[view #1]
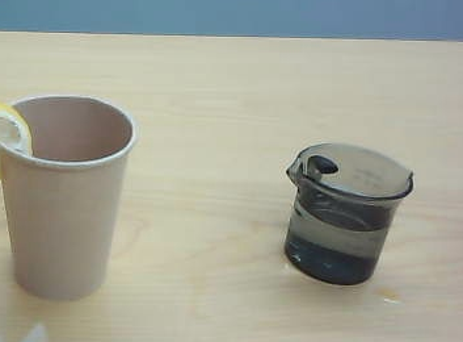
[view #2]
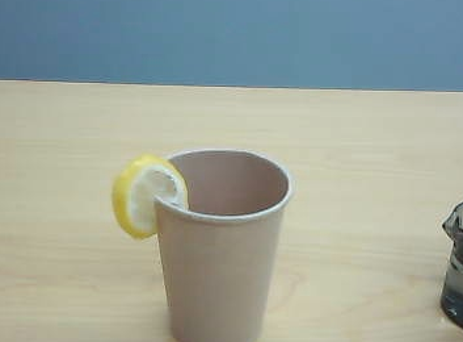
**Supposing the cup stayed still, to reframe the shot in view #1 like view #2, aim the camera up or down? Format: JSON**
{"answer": "up"}

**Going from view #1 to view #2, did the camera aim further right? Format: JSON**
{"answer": "no"}

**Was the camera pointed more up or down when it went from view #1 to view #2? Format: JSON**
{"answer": "up"}

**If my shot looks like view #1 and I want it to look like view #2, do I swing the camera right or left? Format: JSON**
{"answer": "left"}

